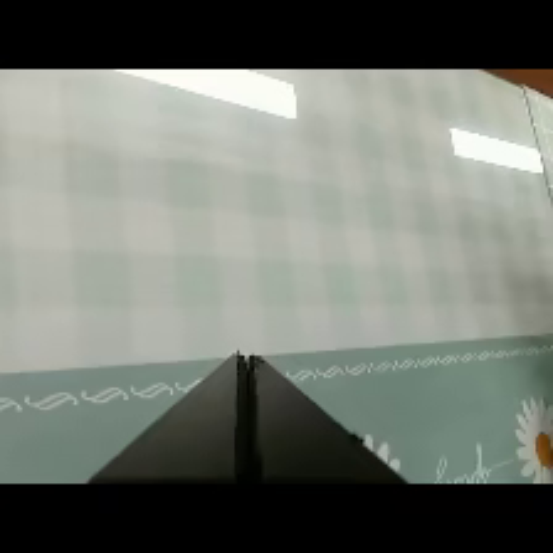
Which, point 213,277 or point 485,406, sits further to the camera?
point 485,406

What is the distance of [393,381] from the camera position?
56.0 cm

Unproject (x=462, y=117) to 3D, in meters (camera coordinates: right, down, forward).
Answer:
(0.264, -0.217, 0.762)

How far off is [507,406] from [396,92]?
0.38 metres

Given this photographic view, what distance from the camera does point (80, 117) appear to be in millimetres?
424

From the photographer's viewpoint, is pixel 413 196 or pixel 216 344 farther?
pixel 413 196

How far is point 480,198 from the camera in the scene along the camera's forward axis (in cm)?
73.7

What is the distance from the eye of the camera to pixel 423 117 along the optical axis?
0.70m

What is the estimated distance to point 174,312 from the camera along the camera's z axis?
0.43 meters

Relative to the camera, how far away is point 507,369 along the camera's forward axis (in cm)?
68.1

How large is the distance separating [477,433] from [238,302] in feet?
1.04

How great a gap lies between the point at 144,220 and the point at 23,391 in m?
0.15

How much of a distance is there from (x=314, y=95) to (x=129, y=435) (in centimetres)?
38.0

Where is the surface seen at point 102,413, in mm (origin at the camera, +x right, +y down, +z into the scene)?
(-100, 83, 384)

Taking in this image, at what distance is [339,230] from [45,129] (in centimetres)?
27.9

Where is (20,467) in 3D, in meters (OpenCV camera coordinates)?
(-0.138, 0.106, 0.346)

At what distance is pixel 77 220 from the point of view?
1.327ft

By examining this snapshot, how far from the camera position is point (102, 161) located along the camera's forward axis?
0.43 metres

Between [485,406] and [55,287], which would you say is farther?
[485,406]

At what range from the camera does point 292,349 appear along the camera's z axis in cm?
49.5

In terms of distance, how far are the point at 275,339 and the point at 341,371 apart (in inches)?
3.03
